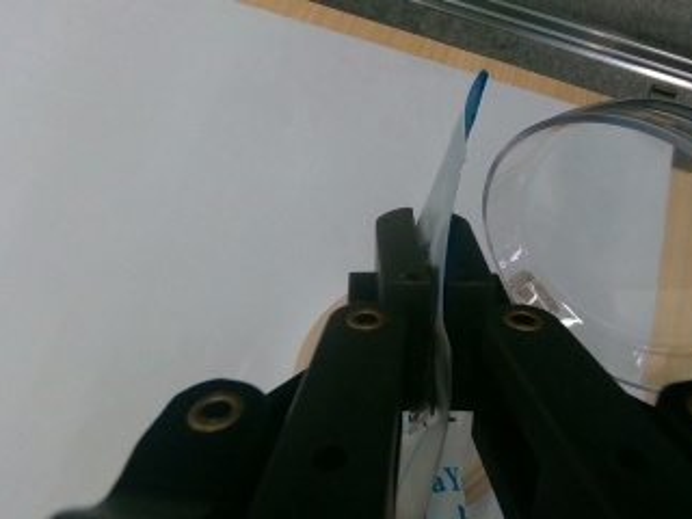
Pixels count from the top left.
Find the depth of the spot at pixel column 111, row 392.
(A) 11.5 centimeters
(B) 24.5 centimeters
B
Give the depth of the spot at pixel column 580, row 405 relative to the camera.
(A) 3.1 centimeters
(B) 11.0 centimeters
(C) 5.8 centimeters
C
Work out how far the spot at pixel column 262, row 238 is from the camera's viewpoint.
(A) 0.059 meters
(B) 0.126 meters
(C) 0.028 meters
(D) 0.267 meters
D
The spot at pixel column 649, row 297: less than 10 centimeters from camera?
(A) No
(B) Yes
A
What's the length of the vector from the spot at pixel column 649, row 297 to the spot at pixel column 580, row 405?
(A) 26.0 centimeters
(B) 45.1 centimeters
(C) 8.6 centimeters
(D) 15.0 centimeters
A
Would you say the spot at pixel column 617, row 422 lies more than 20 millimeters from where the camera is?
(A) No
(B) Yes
B
